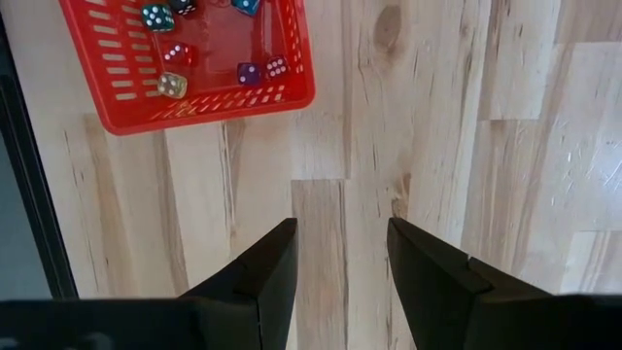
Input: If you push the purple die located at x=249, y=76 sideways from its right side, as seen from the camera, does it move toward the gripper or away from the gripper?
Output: away from the gripper
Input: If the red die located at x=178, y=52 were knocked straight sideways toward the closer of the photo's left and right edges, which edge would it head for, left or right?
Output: left
